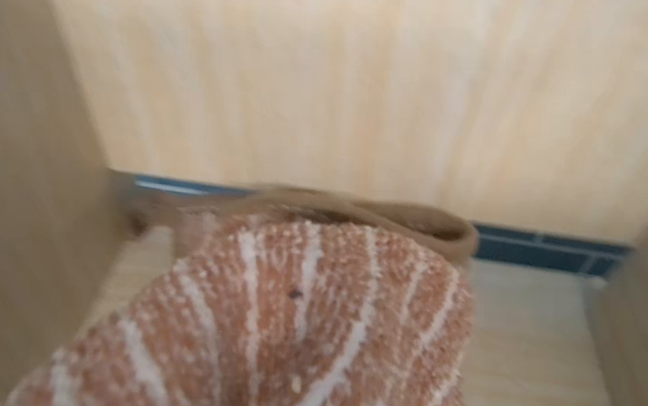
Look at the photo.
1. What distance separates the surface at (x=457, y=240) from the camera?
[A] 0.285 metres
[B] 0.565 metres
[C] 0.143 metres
C
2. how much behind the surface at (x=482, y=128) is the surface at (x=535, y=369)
0.022 metres
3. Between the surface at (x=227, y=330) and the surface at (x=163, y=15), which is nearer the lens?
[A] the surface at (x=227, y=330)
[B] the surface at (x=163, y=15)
A
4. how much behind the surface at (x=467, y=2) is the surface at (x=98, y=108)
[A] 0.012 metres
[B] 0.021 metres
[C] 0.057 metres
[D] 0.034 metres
D
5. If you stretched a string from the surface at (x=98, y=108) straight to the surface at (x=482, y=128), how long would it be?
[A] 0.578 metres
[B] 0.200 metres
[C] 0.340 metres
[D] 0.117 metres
D
